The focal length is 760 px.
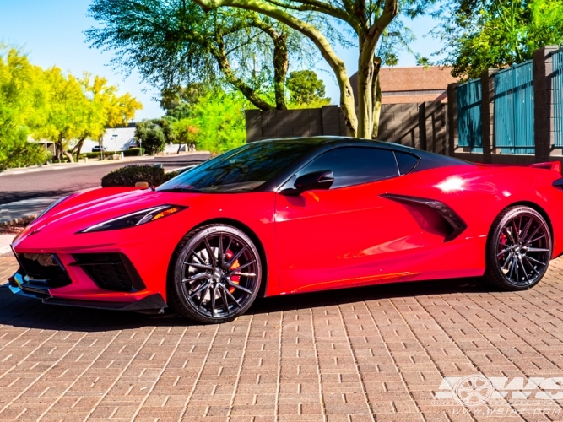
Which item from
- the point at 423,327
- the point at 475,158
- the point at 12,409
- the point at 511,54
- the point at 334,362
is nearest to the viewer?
the point at 12,409

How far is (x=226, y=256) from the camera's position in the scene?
6.09m

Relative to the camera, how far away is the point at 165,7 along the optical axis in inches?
817

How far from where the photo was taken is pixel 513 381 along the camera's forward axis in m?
4.47

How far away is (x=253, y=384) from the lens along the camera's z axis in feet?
15.0

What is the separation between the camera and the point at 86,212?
252 inches

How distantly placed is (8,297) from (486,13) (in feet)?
81.8

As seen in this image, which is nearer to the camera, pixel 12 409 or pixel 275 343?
pixel 12 409

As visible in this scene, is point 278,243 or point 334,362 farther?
point 278,243

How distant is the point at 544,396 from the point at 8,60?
5336 cm

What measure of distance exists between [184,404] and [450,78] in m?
56.2

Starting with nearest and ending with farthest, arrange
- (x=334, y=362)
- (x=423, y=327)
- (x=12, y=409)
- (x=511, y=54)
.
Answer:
(x=12, y=409)
(x=334, y=362)
(x=423, y=327)
(x=511, y=54)

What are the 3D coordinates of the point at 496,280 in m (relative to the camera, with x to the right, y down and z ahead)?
(2.02, 0.65, 7.13)

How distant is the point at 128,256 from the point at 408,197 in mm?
2532

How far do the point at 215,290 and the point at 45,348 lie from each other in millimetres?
1341

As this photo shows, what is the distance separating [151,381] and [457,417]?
186 centimetres

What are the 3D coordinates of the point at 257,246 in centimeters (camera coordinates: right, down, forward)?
(-20, 29, 621)

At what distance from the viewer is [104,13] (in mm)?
21027

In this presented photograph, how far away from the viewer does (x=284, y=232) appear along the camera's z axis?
20.5 ft

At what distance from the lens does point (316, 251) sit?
6.37 meters

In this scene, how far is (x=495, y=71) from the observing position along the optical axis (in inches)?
617

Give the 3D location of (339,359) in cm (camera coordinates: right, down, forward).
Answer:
(39, 99, 505)

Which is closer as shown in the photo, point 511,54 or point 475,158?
point 475,158
